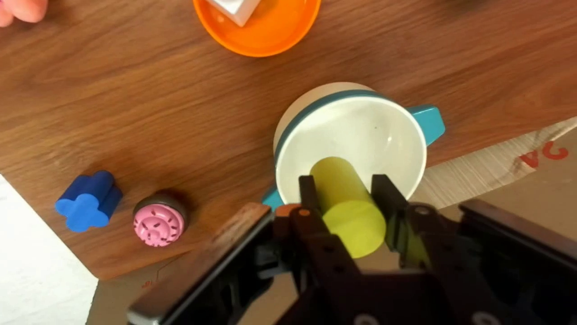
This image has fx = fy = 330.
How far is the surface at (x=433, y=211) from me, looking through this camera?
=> The distance between the lens and the surface at (x=433, y=211) is 12.5 cm.
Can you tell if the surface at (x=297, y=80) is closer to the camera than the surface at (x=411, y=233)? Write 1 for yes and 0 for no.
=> 0
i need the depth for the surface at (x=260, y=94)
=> The range from the camera to the surface at (x=260, y=94) is 29.5 cm.
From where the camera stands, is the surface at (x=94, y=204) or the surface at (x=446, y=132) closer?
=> Depth-wise, of the surface at (x=94, y=204) and the surface at (x=446, y=132), the nearer is the surface at (x=94, y=204).
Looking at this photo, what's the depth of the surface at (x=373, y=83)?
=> The surface at (x=373, y=83) appears at a camera distance of 30.2 cm.
